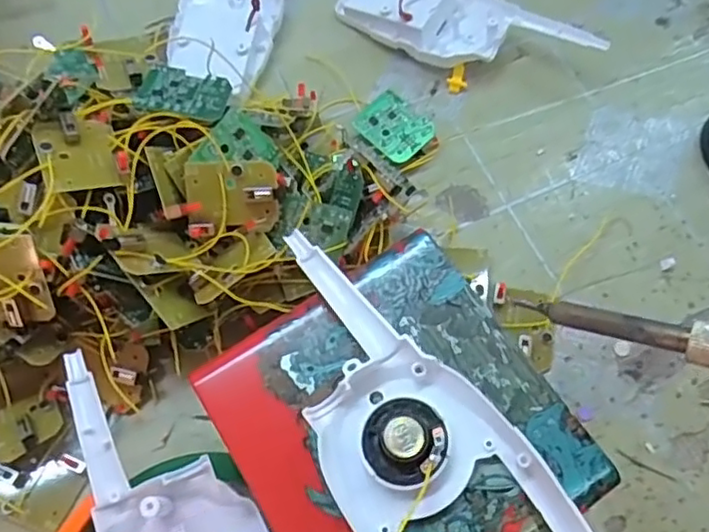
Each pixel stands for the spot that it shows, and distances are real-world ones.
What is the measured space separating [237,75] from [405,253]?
189 millimetres

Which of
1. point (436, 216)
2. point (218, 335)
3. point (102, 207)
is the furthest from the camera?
point (436, 216)

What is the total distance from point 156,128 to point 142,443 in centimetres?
15.4

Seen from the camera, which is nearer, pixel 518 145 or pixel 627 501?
pixel 627 501

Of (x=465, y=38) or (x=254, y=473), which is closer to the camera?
(x=254, y=473)

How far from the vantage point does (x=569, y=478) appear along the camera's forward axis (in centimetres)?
21.3

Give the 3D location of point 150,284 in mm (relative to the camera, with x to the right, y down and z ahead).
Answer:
(-91, 8, 289)

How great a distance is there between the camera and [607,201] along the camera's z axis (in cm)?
35.7

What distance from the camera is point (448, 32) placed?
40.5 cm

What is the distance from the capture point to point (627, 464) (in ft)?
0.989

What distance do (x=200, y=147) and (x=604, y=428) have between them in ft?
0.784

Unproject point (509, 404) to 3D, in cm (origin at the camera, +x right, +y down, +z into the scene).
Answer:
(5.5, 4.9, 22.4)

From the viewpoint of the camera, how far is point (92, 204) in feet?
0.935

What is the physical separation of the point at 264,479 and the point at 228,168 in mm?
146

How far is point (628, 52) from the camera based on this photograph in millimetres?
399

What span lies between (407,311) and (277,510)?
3.28 inches

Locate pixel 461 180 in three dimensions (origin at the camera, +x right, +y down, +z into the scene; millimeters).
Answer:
(62, -49, 368)

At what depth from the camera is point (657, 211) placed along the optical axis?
35.3 centimetres

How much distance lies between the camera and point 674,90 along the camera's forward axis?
389 millimetres

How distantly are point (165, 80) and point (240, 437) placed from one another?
186 millimetres

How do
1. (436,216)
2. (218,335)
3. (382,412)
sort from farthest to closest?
1. (436,216)
2. (218,335)
3. (382,412)

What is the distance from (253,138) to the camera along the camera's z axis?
0.322 metres
